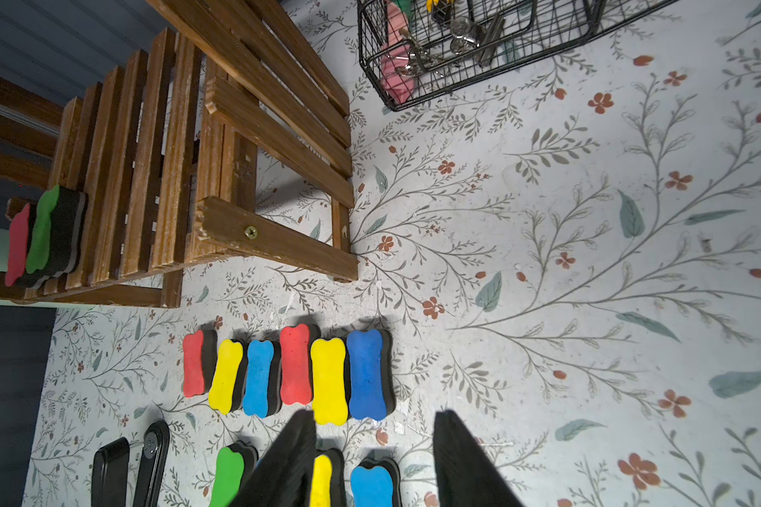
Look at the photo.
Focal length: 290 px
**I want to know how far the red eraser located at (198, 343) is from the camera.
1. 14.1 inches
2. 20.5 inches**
1

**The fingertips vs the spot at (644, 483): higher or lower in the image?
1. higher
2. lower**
1

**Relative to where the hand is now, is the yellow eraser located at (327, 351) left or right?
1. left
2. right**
1

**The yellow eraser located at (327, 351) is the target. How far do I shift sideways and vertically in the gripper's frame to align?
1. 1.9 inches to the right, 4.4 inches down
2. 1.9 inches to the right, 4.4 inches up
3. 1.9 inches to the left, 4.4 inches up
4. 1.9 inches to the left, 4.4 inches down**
4

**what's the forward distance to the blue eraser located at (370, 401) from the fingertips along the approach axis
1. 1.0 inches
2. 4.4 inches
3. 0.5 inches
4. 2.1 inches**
2

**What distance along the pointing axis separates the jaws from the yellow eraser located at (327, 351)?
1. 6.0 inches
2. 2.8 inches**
1

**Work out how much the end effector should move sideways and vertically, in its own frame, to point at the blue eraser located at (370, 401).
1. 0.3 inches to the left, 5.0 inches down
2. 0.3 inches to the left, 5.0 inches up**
1

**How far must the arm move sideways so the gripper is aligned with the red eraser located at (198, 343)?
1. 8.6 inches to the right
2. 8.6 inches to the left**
2

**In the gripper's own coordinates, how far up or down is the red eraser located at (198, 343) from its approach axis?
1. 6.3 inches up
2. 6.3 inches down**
2

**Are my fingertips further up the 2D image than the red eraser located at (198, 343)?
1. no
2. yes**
1

